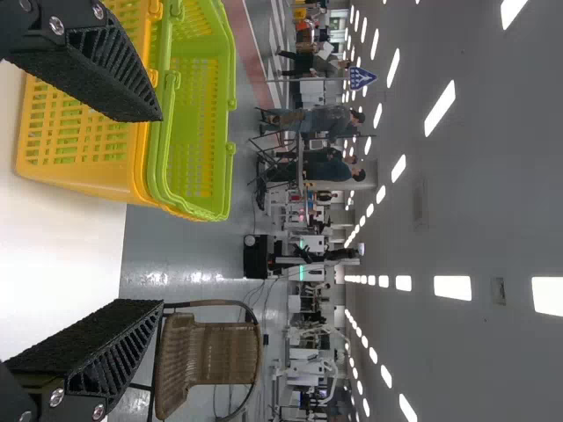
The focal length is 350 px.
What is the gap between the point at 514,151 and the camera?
3021 millimetres

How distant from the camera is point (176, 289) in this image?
8.346ft

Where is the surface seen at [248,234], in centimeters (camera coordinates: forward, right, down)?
(491.7, -52.0, 35.8)

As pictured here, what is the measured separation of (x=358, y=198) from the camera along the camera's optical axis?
884.0 centimetres

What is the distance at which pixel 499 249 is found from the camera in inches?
128.20

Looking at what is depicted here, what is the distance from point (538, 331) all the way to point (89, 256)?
10.617ft

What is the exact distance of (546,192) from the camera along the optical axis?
8.548 feet

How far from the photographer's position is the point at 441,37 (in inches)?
183.95

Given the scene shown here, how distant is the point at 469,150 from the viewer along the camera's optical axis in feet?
12.675

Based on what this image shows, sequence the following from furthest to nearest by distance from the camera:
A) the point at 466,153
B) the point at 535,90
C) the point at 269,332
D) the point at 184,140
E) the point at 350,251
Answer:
1. the point at 269,332
2. the point at 350,251
3. the point at 466,153
4. the point at 535,90
5. the point at 184,140

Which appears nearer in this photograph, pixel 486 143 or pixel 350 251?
pixel 486 143

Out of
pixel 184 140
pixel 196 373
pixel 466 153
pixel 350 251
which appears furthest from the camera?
pixel 350 251

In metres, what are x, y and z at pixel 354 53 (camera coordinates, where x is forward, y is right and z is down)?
(8.471, 1.685, -3.839)

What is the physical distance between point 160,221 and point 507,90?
3.195 meters

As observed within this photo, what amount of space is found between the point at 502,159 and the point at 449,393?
304.3 centimetres

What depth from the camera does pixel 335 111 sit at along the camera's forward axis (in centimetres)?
526.5

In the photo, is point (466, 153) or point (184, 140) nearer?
point (184, 140)

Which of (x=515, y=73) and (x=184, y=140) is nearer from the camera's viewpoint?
(x=184, y=140)

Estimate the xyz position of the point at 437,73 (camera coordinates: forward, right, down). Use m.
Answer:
(4.764, 2.106, -1.884)

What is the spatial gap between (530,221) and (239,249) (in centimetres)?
305.7

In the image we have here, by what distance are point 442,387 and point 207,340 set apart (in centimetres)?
408.7

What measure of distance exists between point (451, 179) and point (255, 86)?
126.36 inches

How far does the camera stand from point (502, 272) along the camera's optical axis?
3.185 meters
